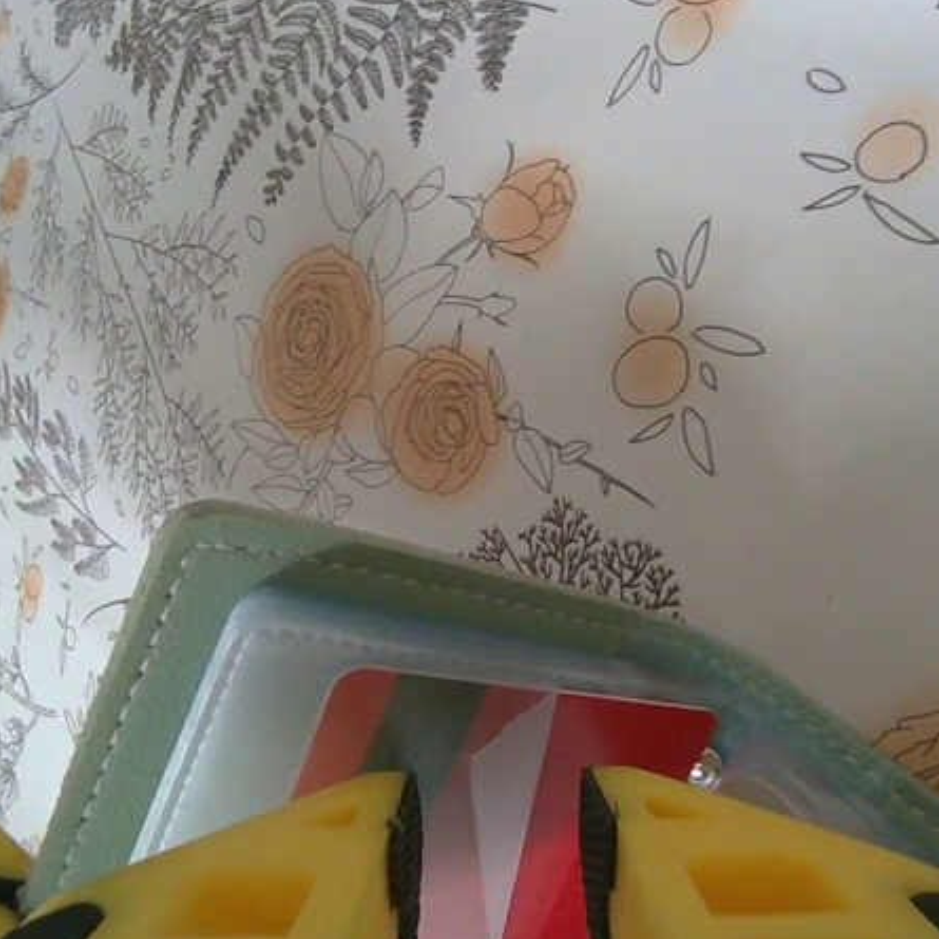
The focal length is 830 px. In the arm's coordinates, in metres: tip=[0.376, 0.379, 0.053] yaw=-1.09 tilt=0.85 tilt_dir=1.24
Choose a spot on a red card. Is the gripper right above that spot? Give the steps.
Red card: at (496, 756)
Going straight down, the gripper lands at: (530, 797)
Offset right in the image ~ -0.002 m
Offset up in the image ~ 0.005 m
Image right, in the arm's axes = (cos(yaw), sin(yaw)) = (cos(-1.09), sin(-1.09)) = (0.462, -0.887)
Image up, in the arm's axes = (-sin(yaw), cos(yaw)) = (0.887, 0.462)
Move = offset right * image right + offset up * image up = -0.002 * (0.462, -0.887) + 0.005 * (0.887, 0.462) = (0.004, 0.004) m
Target = tip + move = (0.376, 0.379) + (0.004, 0.004) = (0.380, 0.383) m
Length of the move = sqrt(0.004**2 + 0.004**2) = 0.006 m
Lined up (within 0.02 m)? 0.006 < 0.02, so yes
